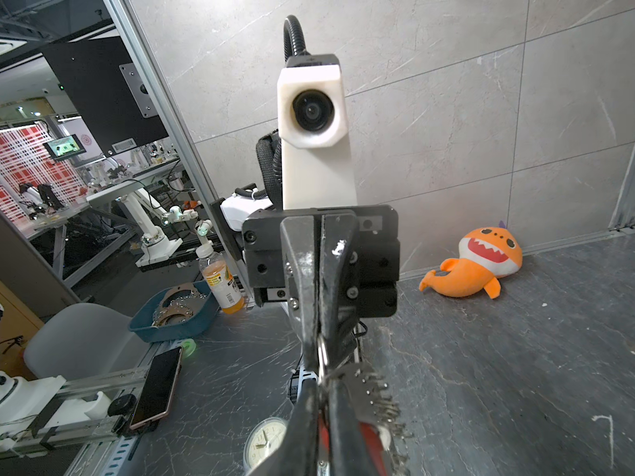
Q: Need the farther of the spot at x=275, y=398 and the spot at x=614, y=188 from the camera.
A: As for the spot at x=275, y=398 and the spot at x=614, y=188, the farther away is the spot at x=614, y=188.
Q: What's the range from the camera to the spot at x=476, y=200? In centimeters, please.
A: The distance between the lens and the spot at x=476, y=200 is 67.8 centimetres.
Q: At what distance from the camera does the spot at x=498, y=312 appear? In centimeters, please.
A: The camera sees the spot at x=498, y=312 at a depth of 54.1 centimetres.
